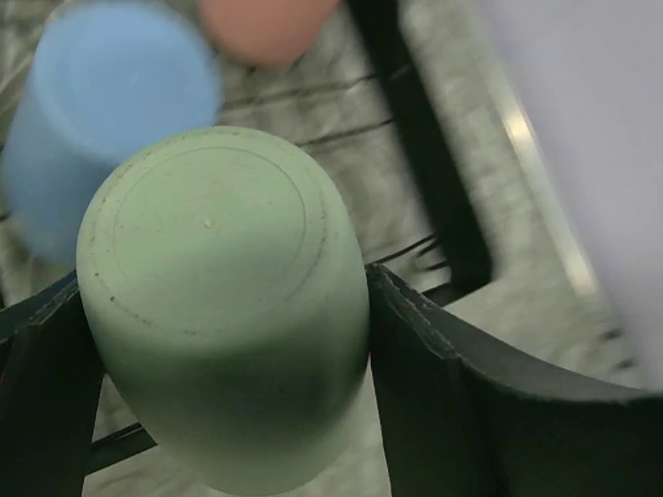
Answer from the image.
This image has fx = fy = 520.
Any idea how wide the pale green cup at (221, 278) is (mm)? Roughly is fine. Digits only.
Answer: 59
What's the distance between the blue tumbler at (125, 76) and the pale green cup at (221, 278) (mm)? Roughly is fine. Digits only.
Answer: 96
